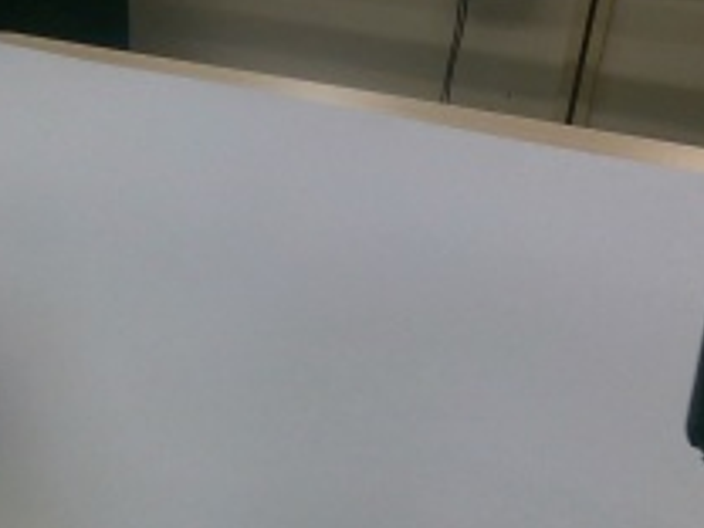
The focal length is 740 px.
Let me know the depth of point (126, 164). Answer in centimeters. 37.7 centimeters
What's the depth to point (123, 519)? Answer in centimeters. 18.4 centimeters
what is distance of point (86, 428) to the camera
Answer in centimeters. 21.1 centimeters
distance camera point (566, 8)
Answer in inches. 55.2 inches
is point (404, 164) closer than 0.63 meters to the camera yes
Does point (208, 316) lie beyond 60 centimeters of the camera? no
